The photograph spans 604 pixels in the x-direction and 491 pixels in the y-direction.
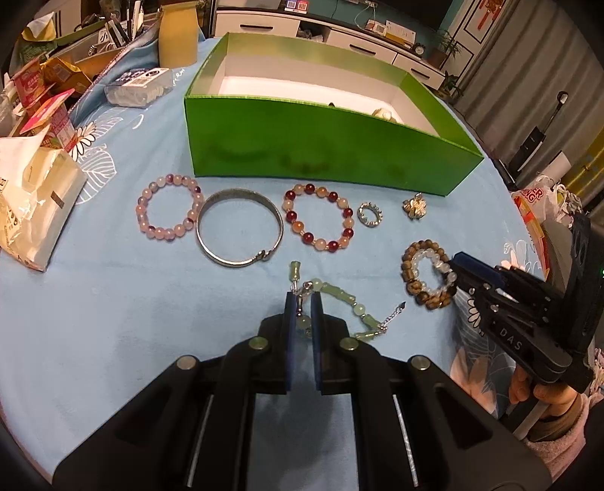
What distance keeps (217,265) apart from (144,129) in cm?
17.5

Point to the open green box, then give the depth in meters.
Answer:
(321, 151), 0.164 meters

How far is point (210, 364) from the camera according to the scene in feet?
0.23

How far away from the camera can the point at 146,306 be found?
0.380ft

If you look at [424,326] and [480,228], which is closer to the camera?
[424,326]

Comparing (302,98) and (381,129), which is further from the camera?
(302,98)

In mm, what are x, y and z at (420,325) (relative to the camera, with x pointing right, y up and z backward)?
(92, -67, -154)

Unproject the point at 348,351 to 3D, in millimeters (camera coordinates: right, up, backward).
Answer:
(16, -39, -72)

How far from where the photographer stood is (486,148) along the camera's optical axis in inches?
63.35

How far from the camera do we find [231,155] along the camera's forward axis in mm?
155

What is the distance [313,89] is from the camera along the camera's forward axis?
0.28 m

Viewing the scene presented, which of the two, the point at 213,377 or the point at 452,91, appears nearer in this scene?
the point at 213,377

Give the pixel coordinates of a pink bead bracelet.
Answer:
(168, 208)

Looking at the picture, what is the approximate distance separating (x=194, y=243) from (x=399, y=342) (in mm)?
158

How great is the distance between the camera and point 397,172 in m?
0.19

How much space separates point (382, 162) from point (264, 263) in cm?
12.6

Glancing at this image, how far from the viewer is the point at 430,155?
174 millimetres

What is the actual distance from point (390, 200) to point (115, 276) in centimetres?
23.6

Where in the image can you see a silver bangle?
(240, 227)

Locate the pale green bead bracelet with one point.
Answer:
[341, 295]

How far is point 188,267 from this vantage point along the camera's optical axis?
0.14 meters

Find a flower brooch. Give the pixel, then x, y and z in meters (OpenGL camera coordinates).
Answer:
[414, 206], at (0.105, 0.031, -0.197)

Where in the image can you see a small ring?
[370, 214]
